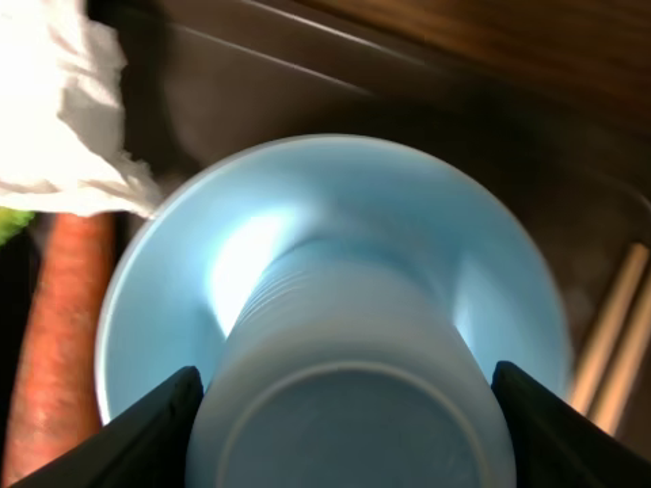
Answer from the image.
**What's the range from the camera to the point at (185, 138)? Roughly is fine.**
approximately 16 cm

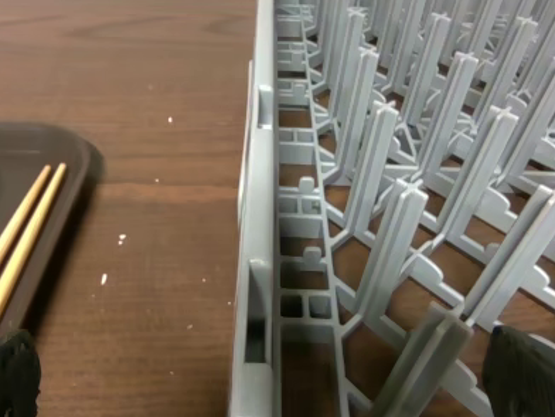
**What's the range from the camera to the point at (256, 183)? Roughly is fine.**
approximately 15 cm

